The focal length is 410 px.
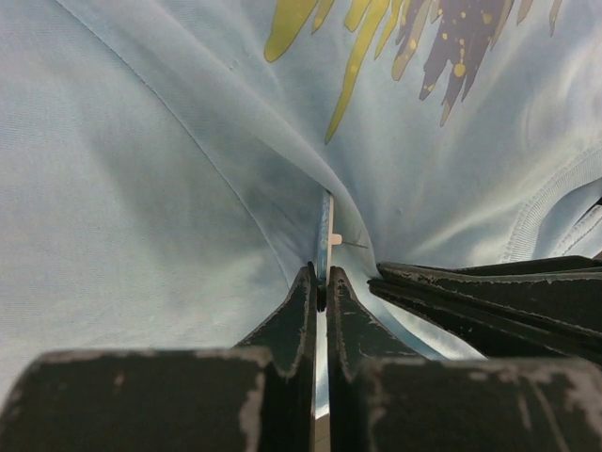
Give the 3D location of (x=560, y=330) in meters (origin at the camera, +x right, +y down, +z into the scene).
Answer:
(0.064, 0.026, 0.096)

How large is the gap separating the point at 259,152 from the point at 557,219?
162 mm

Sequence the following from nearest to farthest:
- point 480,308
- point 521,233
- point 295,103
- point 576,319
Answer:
point 576,319
point 480,308
point 295,103
point 521,233

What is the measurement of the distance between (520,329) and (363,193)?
75mm

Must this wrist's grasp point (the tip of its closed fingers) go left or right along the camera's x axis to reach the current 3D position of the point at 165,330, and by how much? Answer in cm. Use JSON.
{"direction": "left", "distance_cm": 5.7}

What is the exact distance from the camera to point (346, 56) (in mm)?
140

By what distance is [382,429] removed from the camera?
3.0 centimetres

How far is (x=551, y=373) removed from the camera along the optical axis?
3.1cm

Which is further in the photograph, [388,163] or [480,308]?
[388,163]

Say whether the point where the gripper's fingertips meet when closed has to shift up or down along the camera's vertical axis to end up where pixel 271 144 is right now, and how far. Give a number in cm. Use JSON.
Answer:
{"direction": "up", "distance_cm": 4.6}

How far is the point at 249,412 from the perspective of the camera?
0.032 m

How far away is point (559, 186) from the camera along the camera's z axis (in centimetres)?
19.5

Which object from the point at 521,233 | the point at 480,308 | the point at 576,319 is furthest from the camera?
the point at 521,233

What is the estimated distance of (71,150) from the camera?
0.404 ft

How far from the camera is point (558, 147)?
0.619 feet

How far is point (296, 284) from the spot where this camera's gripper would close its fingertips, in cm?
2.7

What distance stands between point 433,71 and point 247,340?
4.94 inches

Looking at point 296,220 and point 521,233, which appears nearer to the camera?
point 296,220

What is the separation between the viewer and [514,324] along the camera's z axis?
105 millimetres

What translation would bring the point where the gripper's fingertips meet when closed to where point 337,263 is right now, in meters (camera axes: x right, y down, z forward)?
(0.006, -0.005, 0.009)

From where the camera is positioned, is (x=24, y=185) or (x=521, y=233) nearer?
(x=24, y=185)

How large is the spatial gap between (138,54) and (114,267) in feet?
0.221

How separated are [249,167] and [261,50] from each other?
0.037 m

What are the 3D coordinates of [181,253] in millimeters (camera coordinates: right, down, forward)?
(-41, 10, 143)

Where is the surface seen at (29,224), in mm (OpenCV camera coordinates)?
(-81, 0, 126)

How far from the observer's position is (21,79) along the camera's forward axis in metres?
0.113
